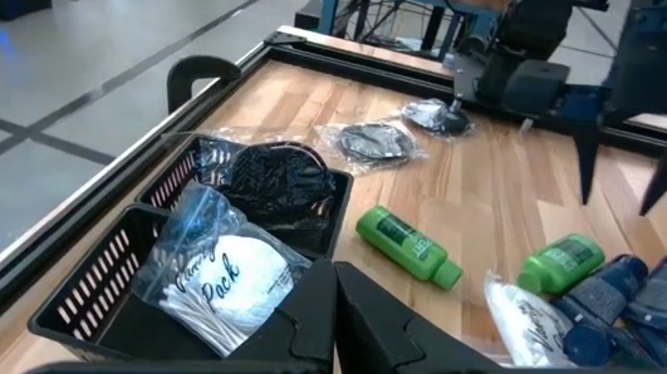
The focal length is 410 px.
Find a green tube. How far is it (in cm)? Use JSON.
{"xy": [410, 249], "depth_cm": 36.2}
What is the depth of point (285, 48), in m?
0.718
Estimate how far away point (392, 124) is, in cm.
57.0
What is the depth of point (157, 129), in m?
0.461
